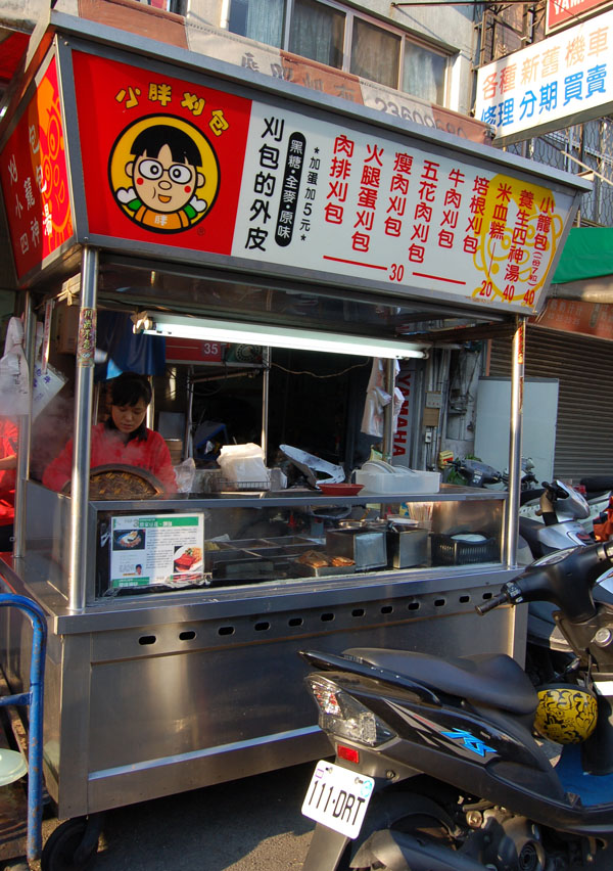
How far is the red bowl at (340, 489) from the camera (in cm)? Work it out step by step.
Edge pixels: (318, 489), (361, 490)
Actual span ≈ 21.9 cm
Apparent span = sqrt((361 - 318)^2 + (490 - 489)^2) = 43 px
Focal length ≈ 690 px
Depth = focal length * actual span / apparent span = 690 * 21.9 / 43 = 351.4 cm
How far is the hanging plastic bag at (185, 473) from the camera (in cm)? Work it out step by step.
Edge pixels: (186, 459), (190, 493)
Actual span ≈ 21.9 cm
Apparent span = sqrt((190 - 186)^2 + (493 - 459)^2) = 34 px
Depth = focal length * actual span / apparent span = 690 * 21.9 / 34 = 444.4 cm
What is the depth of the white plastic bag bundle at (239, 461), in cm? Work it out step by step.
Edge pixels: (217, 463), (265, 463)
Actual span ≈ 30.0 cm
Apparent span = 265 - 217 = 48 px
Depth = focal length * actual span / apparent span = 690 * 30.0 / 48 = 431.2 cm
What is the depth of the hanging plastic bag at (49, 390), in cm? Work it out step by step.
Edge pixels: (38, 360), (34, 419)
Actual span ≈ 28.6 cm
Apparent span = sqrt((38 - 34)^2 + (419 - 360)^2) = 59 px
Depth = focal length * actual span / apparent span = 690 * 28.6 / 59 = 334.5 cm
